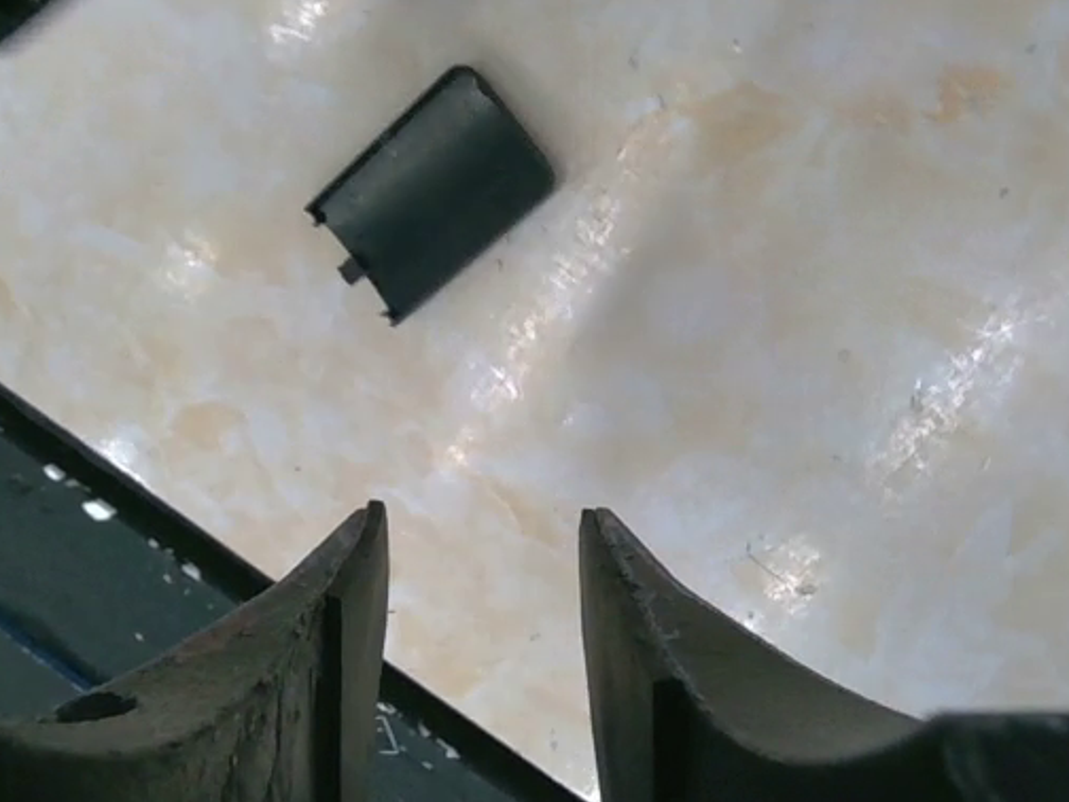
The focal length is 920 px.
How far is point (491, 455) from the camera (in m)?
0.25
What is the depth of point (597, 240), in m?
0.23
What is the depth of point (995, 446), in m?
0.21
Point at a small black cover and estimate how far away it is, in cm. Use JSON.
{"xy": [452, 177], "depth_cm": 22.3}
